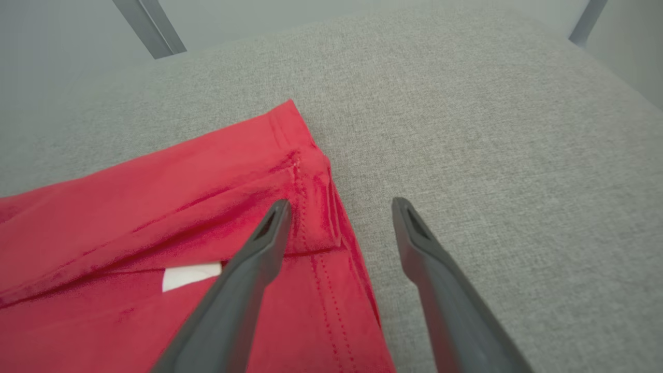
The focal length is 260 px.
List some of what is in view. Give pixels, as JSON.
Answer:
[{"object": "red hem", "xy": [311, 186]}]

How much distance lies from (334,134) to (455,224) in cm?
9.0

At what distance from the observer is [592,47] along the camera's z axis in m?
0.670

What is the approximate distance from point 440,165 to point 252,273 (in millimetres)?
120

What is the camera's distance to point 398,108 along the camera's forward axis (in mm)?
177

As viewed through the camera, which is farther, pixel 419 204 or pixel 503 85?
pixel 503 85

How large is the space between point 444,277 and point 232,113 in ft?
0.588

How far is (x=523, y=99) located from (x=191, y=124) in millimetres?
239

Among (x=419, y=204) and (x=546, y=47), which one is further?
(x=546, y=47)

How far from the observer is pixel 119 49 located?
52.0cm

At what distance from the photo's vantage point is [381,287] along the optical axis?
11.5 cm

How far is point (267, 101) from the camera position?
0.194m

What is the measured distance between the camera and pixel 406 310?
10.9 centimetres

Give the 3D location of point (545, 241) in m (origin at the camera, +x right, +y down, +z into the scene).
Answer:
(0.102, 0.027, 0.119)

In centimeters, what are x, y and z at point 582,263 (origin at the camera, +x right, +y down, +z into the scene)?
(11.4, 3.6, 11.2)

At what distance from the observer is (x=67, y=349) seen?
0.340 feet

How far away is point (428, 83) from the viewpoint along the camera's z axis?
0.190 m

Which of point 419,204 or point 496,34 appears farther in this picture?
point 496,34
